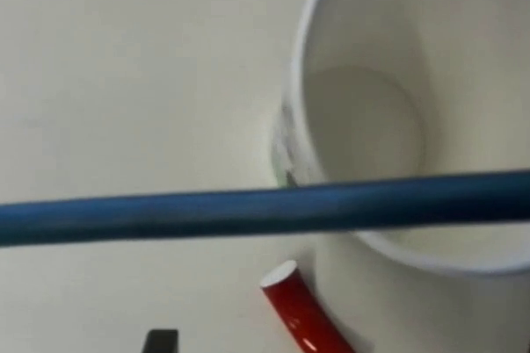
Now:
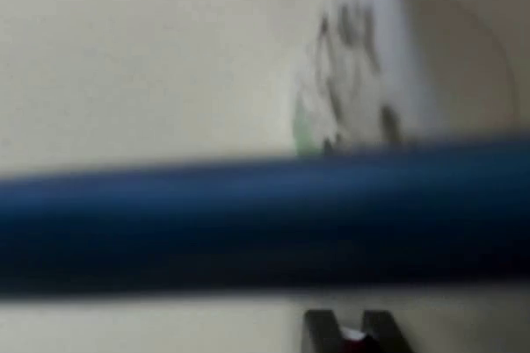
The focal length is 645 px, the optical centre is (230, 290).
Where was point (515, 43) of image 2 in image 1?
[423, 100]
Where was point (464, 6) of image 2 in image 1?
[389, 74]
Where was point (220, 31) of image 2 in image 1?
[221, 88]
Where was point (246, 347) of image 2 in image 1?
[235, 307]
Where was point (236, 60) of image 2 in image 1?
[232, 108]
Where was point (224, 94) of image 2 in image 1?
[223, 131]
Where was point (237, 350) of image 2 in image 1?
[229, 309]
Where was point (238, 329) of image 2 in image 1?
[230, 295]
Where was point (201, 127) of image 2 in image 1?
[207, 154]
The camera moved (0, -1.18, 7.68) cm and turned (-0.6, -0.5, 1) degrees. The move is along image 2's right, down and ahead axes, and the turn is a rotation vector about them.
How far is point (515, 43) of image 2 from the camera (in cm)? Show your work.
Same point in image 1: (423, 100)
Lens distortion: small
Without the rotation = (423, 100) rotated by (0.6, 0.5, -1) degrees = (426, 89)
Parallax in x = 426 - 515 = -89 px
Pixels from centre = 426 - 230 = 196 px
Depth = (focal length * move right - pixels from centre * move ahead) / parallax = (645 * 0 - 196 * 7.68) / (-89) = (0 - 1505.28) / (-89) = -1505.28 / (-89) = 16.9 cm
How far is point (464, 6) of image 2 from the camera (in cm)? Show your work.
Same point in image 1: (389, 74)
Lens distortion: small
Without the rotation = (389, 74) rotated by (0.6, 0.5, -1) degrees = (392, 63)
Parallax in x = 392 - 464 = -72 px
Pixels from centre = 392 - 230 = 162 px
Depth = (focal length * move right - pixels from centre * move ahead) / parallax = (645 * 0 - 162 * 7.68) / (-72) = (0 - 1244.16) / (-72) = -1244.16 / (-72) = 17.3 cm
